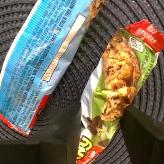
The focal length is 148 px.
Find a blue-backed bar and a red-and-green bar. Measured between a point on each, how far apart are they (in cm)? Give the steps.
Blue-backed bar: pixel (43, 57), depth ≈ 8.7 cm
Red-and-green bar: pixel (121, 86), depth ≈ 8.8 cm
Gap across the image ≈ 4.9 cm
Depth gap = 8.8 - 8.7 = 0.1 cm
Straight-line distance = √(gap across the image² + depth gap²) = √(4.9² + 0.1²) = 4.9 cm
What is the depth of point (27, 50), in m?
0.085
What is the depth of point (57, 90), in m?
0.118
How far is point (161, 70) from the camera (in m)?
0.105
